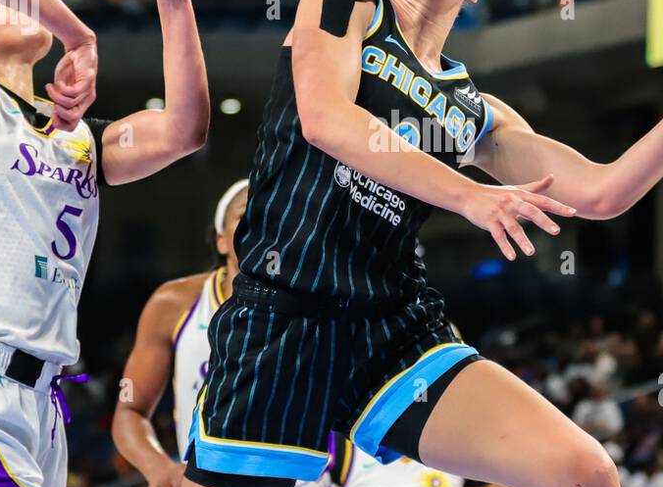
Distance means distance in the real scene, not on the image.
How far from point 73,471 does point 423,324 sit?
10.4 metres

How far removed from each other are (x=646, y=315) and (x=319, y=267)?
1157 centimetres

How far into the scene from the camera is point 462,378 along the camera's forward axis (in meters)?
3.51

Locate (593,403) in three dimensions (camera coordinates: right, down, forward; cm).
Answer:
(220, 134, 1259)

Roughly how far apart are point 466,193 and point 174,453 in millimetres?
9633

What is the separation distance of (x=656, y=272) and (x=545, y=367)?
12.3 feet

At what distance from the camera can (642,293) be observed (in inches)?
648

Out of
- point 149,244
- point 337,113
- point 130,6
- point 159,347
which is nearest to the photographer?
point 337,113

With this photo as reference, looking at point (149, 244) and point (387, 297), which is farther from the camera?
point (149, 244)

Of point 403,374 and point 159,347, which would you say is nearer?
point 403,374

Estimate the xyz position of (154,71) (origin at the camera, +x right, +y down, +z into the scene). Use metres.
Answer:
(-1.96, -1.91, 16.74)

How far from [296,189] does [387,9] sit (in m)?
0.53

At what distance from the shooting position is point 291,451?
3.54 m

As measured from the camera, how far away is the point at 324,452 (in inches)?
142

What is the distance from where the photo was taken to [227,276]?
16.8 ft

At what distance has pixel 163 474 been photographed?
15.2 ft

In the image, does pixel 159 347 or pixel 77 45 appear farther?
pixel 159 347

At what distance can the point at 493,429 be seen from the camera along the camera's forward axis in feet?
11.1

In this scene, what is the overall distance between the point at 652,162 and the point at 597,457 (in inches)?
32.0

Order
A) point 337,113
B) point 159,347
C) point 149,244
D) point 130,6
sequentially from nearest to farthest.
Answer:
point 337,113
point 159,347
point 130,6
point 149,244

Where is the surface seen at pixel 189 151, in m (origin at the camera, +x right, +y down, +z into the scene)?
(-0.39, -0.26, 4.18)

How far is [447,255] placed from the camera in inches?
762

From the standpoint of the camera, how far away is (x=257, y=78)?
16.9m
